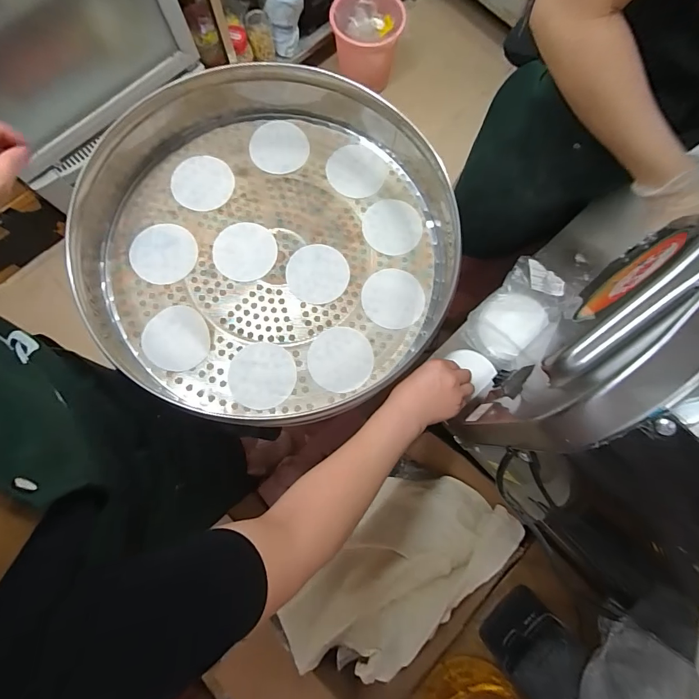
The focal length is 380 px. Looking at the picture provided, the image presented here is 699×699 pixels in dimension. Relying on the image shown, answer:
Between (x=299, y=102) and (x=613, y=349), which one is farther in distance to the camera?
(x=299, y=102)

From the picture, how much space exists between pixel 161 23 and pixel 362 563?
1479 mm

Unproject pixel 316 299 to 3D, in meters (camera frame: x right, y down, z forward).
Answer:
(-0.051, -0.076, 0.578)

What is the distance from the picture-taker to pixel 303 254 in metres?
0.590

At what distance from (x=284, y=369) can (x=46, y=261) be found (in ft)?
4.785

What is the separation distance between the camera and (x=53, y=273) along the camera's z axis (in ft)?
4.860

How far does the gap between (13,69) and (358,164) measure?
1.094 m

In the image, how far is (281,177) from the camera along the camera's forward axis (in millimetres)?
614

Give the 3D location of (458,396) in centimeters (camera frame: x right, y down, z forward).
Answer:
(13.8, 6.0, 48.2)

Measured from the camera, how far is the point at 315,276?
0.586 m

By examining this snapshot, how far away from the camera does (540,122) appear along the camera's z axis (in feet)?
1.792

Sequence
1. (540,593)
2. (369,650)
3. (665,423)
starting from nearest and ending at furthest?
(665,423) → (540,593) → (369,650)

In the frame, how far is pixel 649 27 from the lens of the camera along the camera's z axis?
38.1 centimetres

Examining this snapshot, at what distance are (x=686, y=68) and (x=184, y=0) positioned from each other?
1.596 meters

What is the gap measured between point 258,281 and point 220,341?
107 mm

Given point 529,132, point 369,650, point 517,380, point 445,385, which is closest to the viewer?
point 517,380

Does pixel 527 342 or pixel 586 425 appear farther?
pixel 527 342

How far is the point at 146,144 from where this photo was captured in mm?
606

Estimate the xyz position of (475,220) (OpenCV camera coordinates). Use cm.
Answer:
(24.1, -24.8, 73.1)

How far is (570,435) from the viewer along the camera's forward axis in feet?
0.854

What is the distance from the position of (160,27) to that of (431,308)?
119.9 cm

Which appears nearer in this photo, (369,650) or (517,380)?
(517,380)

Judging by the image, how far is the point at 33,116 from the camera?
1082 mm
